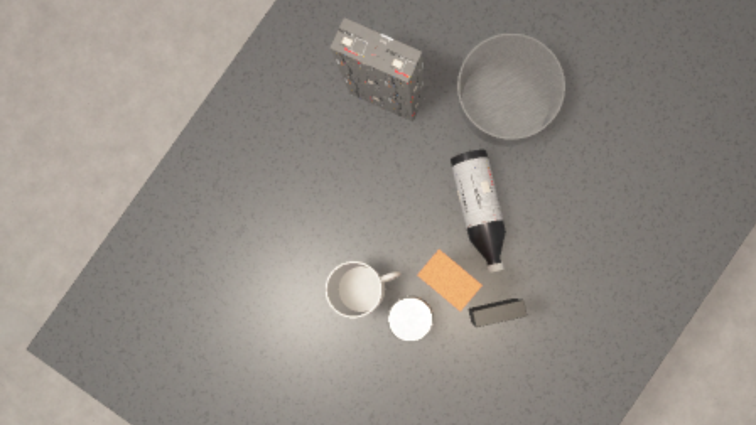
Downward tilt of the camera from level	81°
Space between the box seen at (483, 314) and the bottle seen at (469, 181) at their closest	5.6 cm
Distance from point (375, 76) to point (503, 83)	28.6 cm
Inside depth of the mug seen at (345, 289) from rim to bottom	10.2 cm
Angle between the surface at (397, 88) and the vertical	0°
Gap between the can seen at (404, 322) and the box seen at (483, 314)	6.6 cm
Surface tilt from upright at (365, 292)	90°
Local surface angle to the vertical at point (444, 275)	90°
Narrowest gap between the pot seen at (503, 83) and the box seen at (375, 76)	5.9 cm
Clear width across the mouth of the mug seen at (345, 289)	9.0 cm
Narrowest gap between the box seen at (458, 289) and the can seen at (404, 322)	2.8 cm
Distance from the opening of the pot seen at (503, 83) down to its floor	8.3 cm
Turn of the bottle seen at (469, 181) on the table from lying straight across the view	77°
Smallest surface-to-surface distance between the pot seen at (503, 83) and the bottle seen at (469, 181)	1.8 cm
